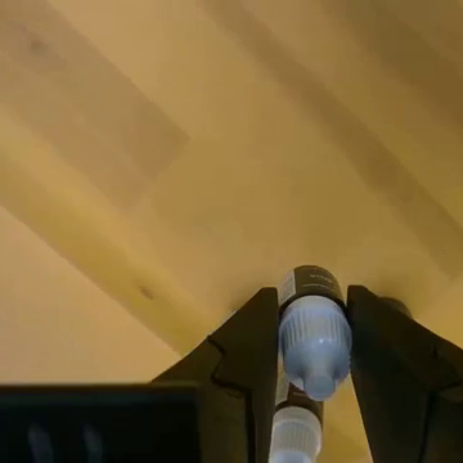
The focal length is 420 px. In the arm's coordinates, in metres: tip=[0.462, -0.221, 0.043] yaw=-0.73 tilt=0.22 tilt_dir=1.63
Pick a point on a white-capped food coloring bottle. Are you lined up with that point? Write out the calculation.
White-capped food coloring bottle: at (313, 337)
Spot straight below the gripper: (317, 308)
Gap right in the picture ~ 0.000 m
Gap up in the picture ~ 0.001 m
Picture right, in the arm's axes = (cos(yaw), sin(yaw)) = (cos(-0.73), sin(-0.73)) = (0.745, -0.667)
Picture up, in the arm's axes = (-sin(yaw), cos(yaw)) = (0.667, 0.745)
Move = gap right * picture right + gap up * picture up = 0.000 * (0.745, -0.667) + 0.001 * (0.667, 0.745) = (0.001, 0.001) m
Target = tip + move = (0.462, -0.221) + (0.001, 0.001) = (0.463, -0.220) m
Distance to move = sqrt(0.001**2 + 0.001**2) = 0.001 m
Lined up (within 0.02 m)? 0.001 < 0.02, so yes
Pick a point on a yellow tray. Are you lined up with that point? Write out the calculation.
Yellow tray: at (248, 167)
Spot straight below the gripper: (317, 308)
Gap right in the picture ~ -0.026 m
Gap up in the picture ~ 0.035 m
Picture right, in the arm's axes = (cos(yaw), sin(yaw)) = (cos(-0.73), sin(-0.73)) = (0.745, -0.667)
Picture up, in the arm's axes = (-sin(yaw), cos(yaw)) = (0.667, 0.745)
Move = gap right * picture right + gap up * picture up = -0.026 * (0.745, -0.667) + 0.035 * (0.667, 0.745) = (0.004, 0.043) m
Target = tip + move = (0.462, -0.221) + (0.004, 0.043) = (0.466, -0.178) m
Distance to move = sqrt(0.004**2 + 0.043**2) = 0.043 m
Lined up (within 0.02 m)? 0.043 >= 0.02, so no
